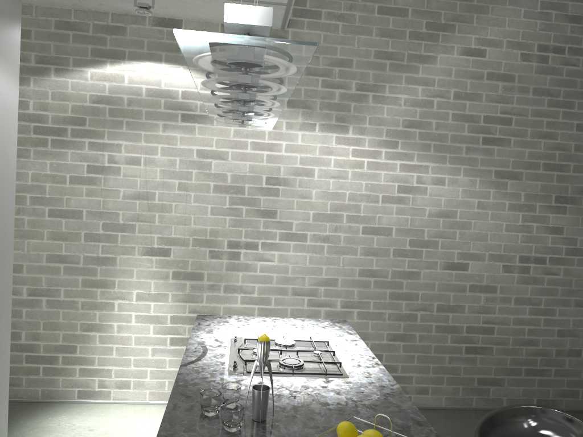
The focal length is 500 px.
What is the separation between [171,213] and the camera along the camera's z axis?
12.9 ft

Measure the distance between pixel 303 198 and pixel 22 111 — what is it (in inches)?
87.1

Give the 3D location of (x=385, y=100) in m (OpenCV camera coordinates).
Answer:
(0.75, -0.94, 4.04)

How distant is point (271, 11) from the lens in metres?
1.05

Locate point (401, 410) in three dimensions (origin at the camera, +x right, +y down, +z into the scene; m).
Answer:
(0.39, 0.69, 1.82)

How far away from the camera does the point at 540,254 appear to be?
14.0 feet

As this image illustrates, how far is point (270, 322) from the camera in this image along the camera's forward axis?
9.57 ft

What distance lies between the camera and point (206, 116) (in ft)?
12.8

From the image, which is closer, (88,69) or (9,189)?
(9,189)

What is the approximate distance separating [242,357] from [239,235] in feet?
6.00

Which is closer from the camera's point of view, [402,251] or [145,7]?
[145,7]

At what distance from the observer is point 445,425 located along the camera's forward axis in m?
3.92

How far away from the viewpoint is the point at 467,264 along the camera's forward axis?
4.19m

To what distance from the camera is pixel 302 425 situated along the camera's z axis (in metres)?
1.65

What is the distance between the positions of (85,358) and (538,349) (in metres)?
3.72

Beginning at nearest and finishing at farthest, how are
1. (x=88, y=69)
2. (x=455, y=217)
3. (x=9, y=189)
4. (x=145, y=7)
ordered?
(x=9, y=189) < (x=145, y=7) < (x=88, y=69) < (x=455, y=217)

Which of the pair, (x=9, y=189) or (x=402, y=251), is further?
(x=402, y=251)

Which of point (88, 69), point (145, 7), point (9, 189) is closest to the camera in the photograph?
point (9, 189)

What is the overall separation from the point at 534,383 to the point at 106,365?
3.56m

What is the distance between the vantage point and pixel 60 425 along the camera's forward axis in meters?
3.54

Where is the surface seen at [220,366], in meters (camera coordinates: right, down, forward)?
(-0.30, 0.63, 2.15)

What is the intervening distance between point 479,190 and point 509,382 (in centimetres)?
166

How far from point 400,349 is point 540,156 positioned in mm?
1979
